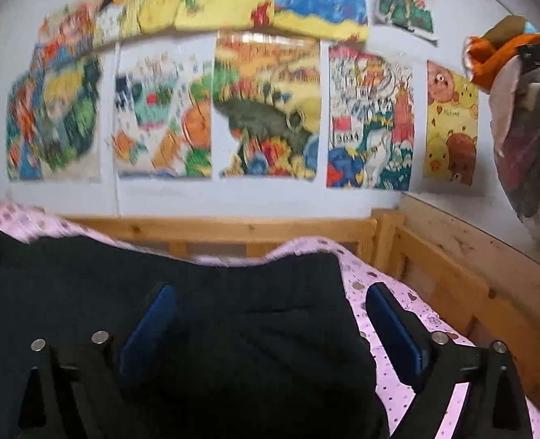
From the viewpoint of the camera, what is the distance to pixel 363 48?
50.1cm

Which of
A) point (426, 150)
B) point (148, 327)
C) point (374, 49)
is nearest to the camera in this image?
point (148, 327)

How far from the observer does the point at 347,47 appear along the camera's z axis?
19.67 inches

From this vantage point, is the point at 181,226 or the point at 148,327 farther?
the point at 181,226

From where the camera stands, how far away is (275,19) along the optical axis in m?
0.46

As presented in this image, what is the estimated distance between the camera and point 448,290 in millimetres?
363

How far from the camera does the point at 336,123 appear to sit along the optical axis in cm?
55.8

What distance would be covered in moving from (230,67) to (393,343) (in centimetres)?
59.8

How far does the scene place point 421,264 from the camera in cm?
45.6

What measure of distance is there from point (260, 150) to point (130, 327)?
534mm

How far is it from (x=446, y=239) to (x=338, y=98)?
40.7 cm

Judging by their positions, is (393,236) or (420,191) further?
(420,191)

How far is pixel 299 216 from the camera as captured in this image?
622 millimetres

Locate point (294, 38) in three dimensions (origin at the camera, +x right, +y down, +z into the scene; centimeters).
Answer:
(6.2, -43.8, 48.6)

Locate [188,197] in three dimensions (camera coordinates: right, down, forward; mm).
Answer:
(-198, -54, 587)

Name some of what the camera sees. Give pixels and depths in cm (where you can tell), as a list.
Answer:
- side rail [468,286]: 31.1 cm
- garment [226,286]
- pink sheet [367,278]: 33.3 cm
- wooden bed rail [226,226]: 54.9 cm

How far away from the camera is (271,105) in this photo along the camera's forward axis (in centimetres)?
53.5

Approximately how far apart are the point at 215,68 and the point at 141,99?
0.20m
